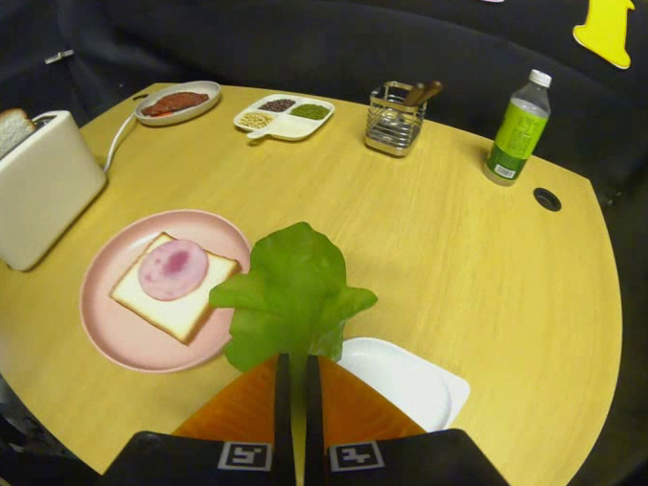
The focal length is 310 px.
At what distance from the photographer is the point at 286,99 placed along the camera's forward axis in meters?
0.551

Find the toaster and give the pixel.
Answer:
(31, 187)

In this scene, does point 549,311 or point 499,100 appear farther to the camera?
point 499,100

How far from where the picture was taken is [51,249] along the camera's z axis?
1.068 ft

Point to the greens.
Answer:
(291, 294)

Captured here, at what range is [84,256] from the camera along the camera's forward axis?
32.4 centimetres

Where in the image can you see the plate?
(131, 331)

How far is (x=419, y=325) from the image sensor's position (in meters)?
0.285

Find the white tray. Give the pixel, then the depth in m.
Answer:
(419, 383), 0.242 m

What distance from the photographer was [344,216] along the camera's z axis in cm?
37.6

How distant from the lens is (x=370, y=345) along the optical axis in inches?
10.50

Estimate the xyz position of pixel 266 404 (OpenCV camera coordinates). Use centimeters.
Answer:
(-2.0, 6.8, 9.9)

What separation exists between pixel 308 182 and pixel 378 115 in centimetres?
15.7

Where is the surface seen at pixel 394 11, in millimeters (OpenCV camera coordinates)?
(139, -484, 410)

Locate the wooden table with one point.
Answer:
(496, 283)

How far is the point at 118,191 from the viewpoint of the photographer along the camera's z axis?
0.402m

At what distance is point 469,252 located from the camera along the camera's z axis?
13.46 inches

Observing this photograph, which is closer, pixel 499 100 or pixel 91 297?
pixel 91 297

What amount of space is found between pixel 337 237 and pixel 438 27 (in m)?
0.486

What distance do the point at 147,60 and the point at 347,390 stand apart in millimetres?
1016

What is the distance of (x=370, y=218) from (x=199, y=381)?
278 mm

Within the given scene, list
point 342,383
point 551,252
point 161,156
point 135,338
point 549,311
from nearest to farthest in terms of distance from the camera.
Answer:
1. point 342,383
2. point 135,338
3. point 549,311
4. point 551,252
5. point 161,156
